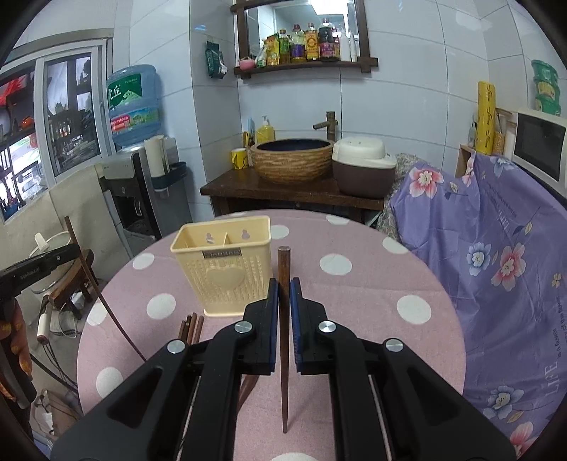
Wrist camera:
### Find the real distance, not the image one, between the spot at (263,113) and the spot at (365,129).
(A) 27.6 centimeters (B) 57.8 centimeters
(B) 57.8 centimeters

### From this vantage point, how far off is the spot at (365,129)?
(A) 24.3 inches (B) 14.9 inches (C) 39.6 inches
(C) 39.6 inches

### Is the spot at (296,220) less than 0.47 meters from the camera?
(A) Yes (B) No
(B) No

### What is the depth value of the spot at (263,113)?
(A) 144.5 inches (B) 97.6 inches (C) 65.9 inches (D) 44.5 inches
(D) 44.5 inches

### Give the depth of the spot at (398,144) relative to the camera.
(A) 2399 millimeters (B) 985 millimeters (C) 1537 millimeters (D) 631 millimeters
(B) 985 millimeters

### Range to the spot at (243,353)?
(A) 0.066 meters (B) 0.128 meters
(A) 0.066 meters

